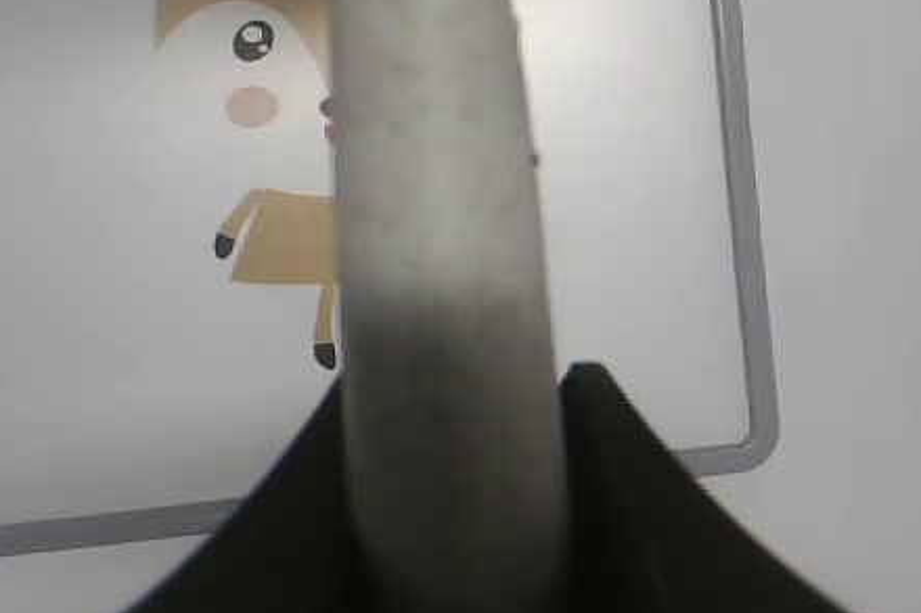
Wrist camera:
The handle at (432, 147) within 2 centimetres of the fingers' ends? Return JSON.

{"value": false}

